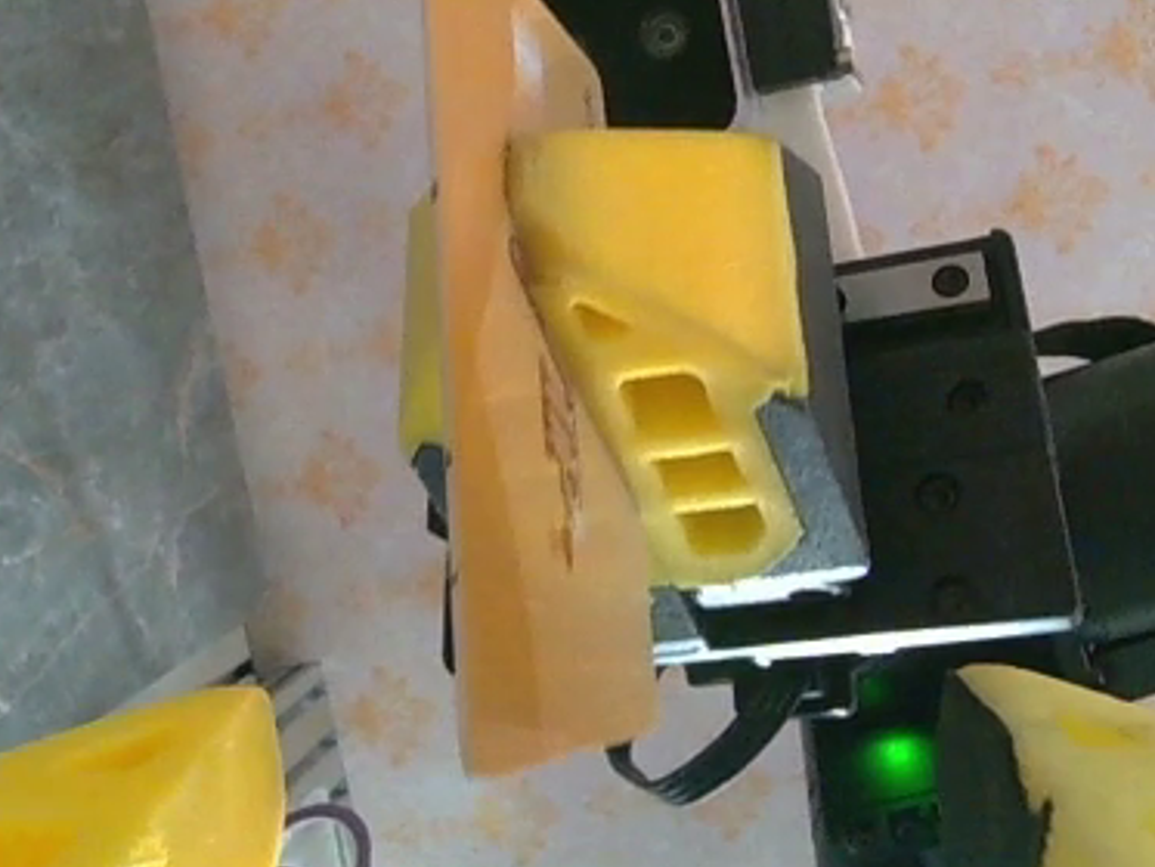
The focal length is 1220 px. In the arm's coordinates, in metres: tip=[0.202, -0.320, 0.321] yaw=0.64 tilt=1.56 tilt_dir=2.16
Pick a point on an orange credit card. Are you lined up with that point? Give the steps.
Orange credit card: pixel (515, 605)
Going straight down, the gripper lands: left of the image
Offset right in the image: about 0.001 m
Offset up in the image: about 0.018 m
Image right, in the arm's axes = (cos(yaw), sin(yaw)) = (cos(0.64), sin(0.64)) = (0.802, 0.597)
Image up, in the arm's axes = (-sin(yaw), cos(yaw)) = (-0.597, 0.802)
Move = offset right * image right + offset up * image up = 0.001 * (0.802, 0.597) + 0.018 * (-0.597, 0.802) = (-0.010, 0.015) m
New position = tip + move = (0.202, -0.320) + (-0.010, 0.015) = (0.192, -0.305) m
Length of the move = sqrt((-0.010)^2 + 0.015^2) = 0.018 m
Lined up (within 0.02 m)? 0.018 < 0.02, so yes
